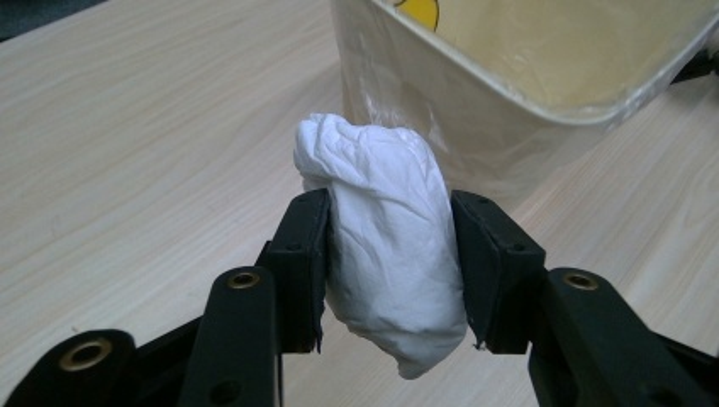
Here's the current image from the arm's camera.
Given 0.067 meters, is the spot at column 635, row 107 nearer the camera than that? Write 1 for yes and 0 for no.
0

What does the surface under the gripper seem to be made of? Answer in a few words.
Pale wood or wood-effect laminate.

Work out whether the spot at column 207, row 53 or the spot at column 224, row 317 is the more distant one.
The spot at column 207, row 53.

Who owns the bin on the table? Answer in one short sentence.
I can't tell who owns it from the photo.

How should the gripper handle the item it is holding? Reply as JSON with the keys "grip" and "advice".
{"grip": "gentle but steady", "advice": "Keep the soft item pinched between both fingers and avoid catching it on the rim of the container."}

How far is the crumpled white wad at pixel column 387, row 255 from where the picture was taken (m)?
0.089 meters.

